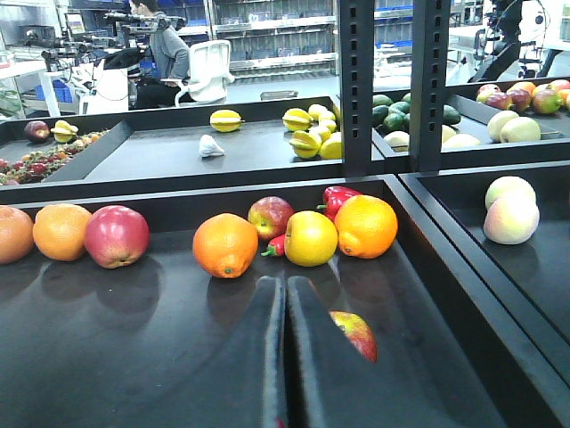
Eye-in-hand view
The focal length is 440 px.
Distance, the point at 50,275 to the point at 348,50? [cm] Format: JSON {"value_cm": 59.6}
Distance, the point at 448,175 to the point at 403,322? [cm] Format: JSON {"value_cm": 34.5}
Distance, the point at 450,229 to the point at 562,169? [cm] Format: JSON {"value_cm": 33.7}
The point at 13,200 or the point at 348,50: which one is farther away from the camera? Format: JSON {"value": "point at 13,200"}
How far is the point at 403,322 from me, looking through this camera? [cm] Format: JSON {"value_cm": 52.9}
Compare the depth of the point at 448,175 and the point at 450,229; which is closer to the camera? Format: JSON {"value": "point at 450,229"}
